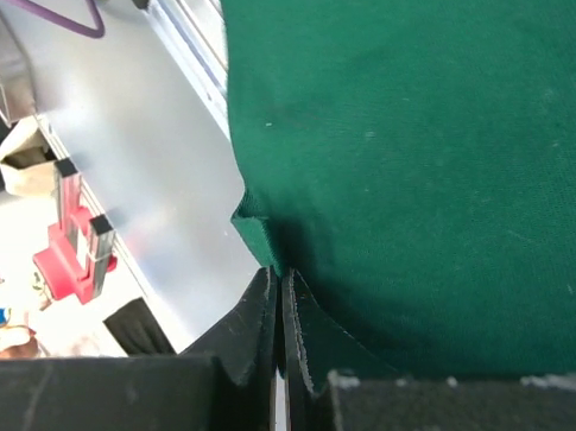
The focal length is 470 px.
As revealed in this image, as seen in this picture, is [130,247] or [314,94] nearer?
[314,94]

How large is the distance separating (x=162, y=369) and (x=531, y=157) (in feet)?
0.438

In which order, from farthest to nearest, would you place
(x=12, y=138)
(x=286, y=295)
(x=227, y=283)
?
(x=12, y=138), (x=227, y=283), (x=286, y=295)

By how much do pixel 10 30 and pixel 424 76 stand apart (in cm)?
72.3

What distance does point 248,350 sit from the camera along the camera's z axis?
0.081 metres

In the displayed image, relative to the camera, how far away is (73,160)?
0.716 metres

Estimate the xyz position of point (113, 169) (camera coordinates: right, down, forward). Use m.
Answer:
(-0.221, -0.059, 0.589)

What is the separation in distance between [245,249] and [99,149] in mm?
301

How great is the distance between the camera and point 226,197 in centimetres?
39.2

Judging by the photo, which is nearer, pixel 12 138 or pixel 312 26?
pixel 312 26

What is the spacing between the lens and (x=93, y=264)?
0.821m

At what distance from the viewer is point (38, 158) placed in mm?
1797

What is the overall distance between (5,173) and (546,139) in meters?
1.958

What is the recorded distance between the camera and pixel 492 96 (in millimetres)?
136

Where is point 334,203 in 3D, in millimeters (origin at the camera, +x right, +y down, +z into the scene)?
(17, -4, 169)

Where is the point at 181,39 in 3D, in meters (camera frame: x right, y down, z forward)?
(-0.078, -0.128, 0.340)

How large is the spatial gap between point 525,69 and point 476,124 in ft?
0.064

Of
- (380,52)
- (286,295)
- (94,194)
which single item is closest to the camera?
(286,295)

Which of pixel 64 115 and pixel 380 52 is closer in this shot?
pixel 380 52

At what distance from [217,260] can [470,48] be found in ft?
1.189

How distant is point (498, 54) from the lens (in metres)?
0.130

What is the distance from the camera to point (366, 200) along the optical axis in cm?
16.4

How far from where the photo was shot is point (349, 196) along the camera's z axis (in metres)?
0.166
